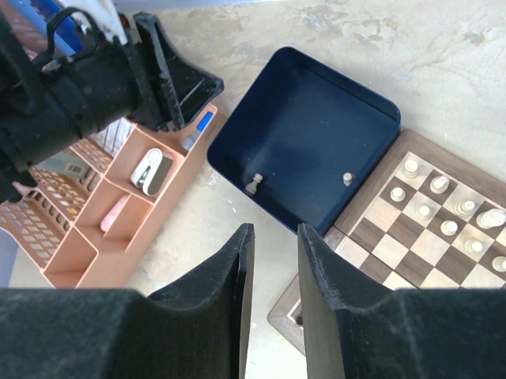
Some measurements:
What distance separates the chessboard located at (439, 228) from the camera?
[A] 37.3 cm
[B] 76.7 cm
[A] 37.3 cm
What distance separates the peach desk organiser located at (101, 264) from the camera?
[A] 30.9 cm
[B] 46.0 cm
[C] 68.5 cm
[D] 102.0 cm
[B] 46.0 cm
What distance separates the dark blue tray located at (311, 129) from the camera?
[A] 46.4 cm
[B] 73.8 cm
[A] 46.4 cm
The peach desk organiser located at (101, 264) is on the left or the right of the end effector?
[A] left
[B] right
[A] left
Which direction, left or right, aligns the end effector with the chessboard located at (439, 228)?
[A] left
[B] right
[B] right
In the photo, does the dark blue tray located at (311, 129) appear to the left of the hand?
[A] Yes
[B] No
[B] No
